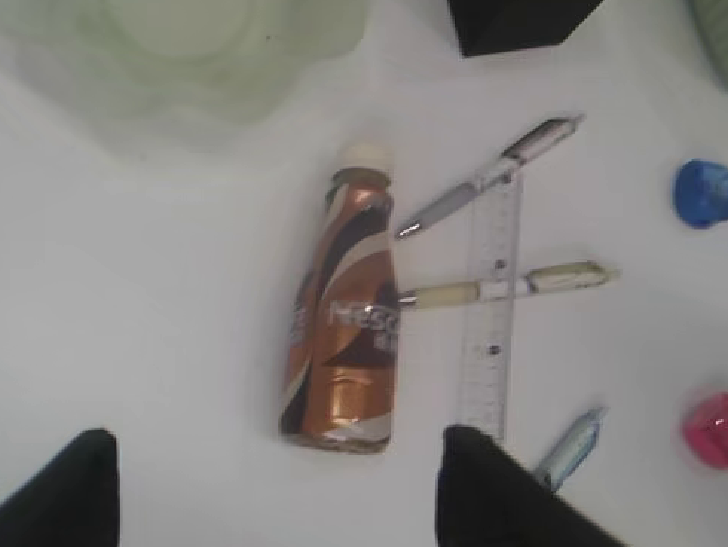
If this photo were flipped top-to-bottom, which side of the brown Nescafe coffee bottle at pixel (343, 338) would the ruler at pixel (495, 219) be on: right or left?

right

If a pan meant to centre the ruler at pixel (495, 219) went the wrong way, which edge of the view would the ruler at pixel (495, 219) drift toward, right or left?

right

